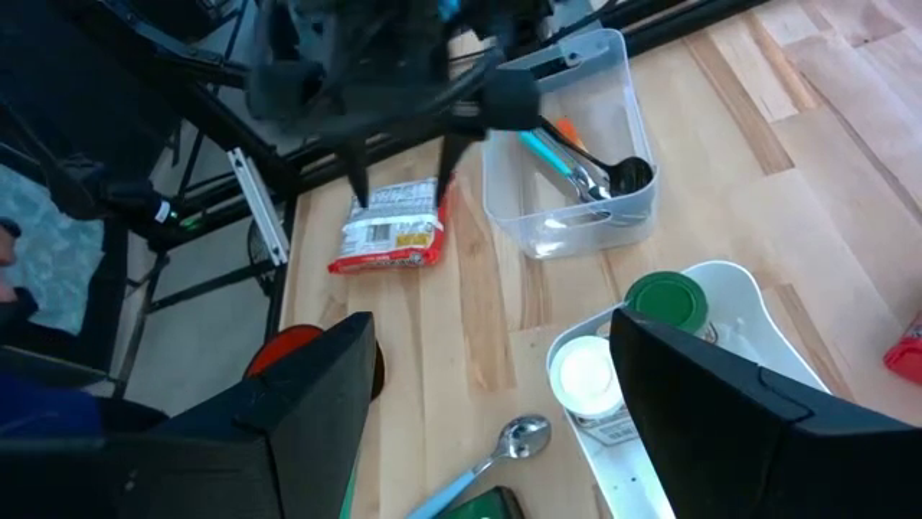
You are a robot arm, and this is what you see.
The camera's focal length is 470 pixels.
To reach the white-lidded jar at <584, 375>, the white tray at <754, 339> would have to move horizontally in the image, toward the left.
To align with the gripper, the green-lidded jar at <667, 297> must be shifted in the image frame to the left.
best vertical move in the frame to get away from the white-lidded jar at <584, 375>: up
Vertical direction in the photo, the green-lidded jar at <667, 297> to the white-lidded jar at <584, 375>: down.
